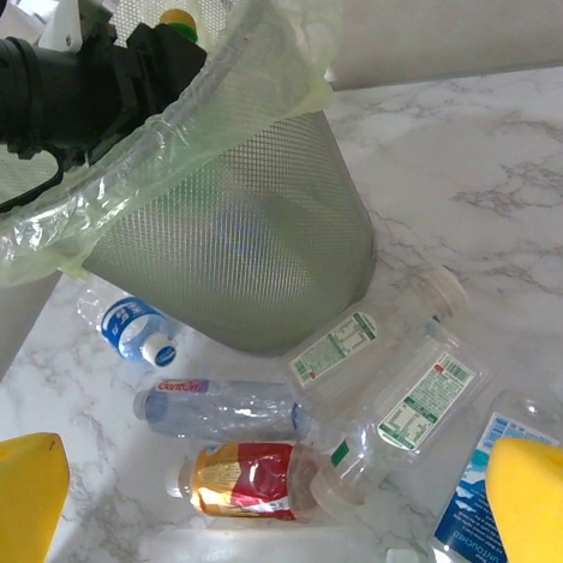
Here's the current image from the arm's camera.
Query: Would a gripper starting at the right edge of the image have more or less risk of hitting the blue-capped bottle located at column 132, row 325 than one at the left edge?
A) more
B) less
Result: B) less
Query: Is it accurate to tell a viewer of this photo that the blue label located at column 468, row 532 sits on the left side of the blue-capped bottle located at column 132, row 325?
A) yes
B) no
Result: B) no
